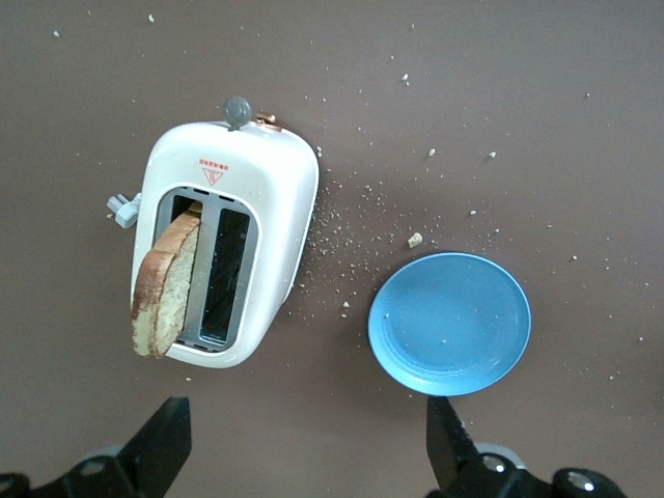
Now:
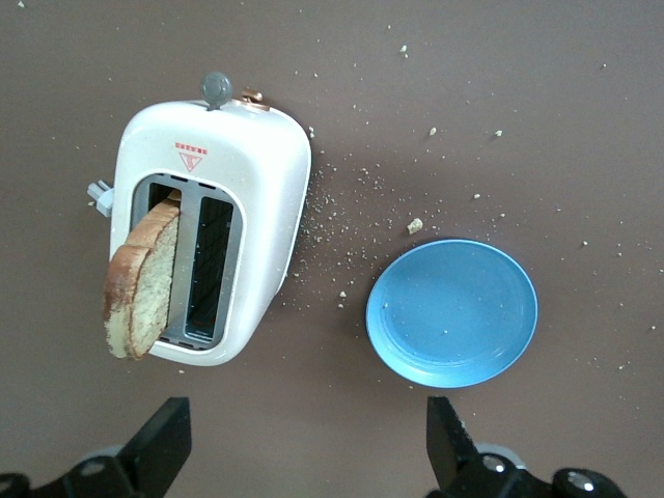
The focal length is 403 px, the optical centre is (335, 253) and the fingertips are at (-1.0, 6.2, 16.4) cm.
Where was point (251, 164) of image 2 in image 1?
[267, 179]
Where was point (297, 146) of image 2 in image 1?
[306, 164]
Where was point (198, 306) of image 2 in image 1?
[211, 312]
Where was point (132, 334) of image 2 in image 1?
[156, 333]
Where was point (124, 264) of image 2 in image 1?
[153, 267]
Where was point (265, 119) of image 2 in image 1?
[277, 139]
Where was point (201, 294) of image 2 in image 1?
[214, 300]
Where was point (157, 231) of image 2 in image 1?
[181, 239]
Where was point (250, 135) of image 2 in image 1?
[267, 153]
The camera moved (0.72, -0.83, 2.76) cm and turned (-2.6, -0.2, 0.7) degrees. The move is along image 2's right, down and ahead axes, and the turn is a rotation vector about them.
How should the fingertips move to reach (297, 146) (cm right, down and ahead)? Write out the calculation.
Same point in image 1: (306, 164)
Lens distortion: small
With the camera's turn undone = (306, 164) rotated by (2.6, 0.2, -0.7) degrees = (306, 145)
Disparity in x = 306 - 297 = 9 px, too small to triangulate
Estimated depth ~ 36.9 cm
Right of the camera = (x - centre x) * depth / focal length = (297 - 335) * 36.9 / 403 = -3.5 cm
Down from the camera = (y - centre y) * depth / focal length = (146 - 253) * 36.9 / 403 = -9.8 cm
Offset = (right, down, depth) - fingertips = (-3.5, -9.8, 36.9) - (-1.0, 6.2, 16.4) = (-2.5, -16.0, 20.5) cm
Is that point where the fingertips would close? no
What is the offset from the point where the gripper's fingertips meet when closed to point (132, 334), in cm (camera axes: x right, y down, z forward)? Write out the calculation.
Same point in image 1: (156, 333)
Lens distortion: small
With the camera's turn undone = (156, 333) rotated by (2.6, 0.2, -0.7) degrees = (160, 316)
Disparity in x = 160 - 132 = 28 px
Pixels from centre = 160 - 335 = -175 px
Depth = (focal length * move right - pixels from centre * move ahead) / disparity = (403 * 0.72 - (-175) * 2.76) / 28 = (290.16 - (-483)) / 28 = 773.16 / 28 = 27.6 cm
Right of the camera = (x - centre x) * depth / focal length = (132 - 335) * 27.6 / 403 = -13.9 cm
Down from the camera = (y - centre y) * depth / focal length = (334 - 253) * 27.6 / 403 = 5.5 cm
Offset = (right, down, depth) - fingertips = (-13.9, 5.5, 27.6) - (-1.0, 6.2, 16.4) = (-12.9, -0.7, 11.2) cm
Is that point where the fingertips would close? no
